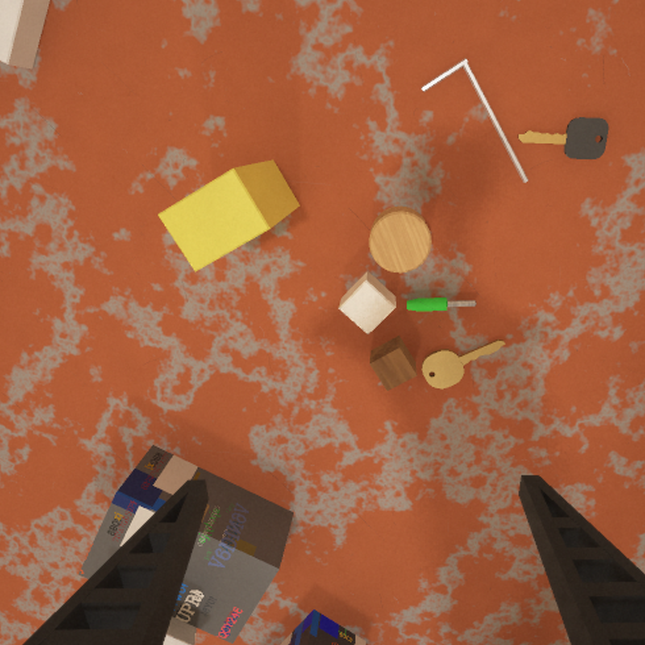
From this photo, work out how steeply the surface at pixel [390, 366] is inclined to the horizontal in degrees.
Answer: 0°
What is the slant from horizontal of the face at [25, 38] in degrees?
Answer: 90°
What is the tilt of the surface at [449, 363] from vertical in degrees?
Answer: 90°
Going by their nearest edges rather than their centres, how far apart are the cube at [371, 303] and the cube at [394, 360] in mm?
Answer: 17 millimetres
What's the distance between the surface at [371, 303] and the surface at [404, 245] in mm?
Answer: 39 millimetres
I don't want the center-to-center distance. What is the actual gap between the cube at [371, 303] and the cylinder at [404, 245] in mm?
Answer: 12 millimetres
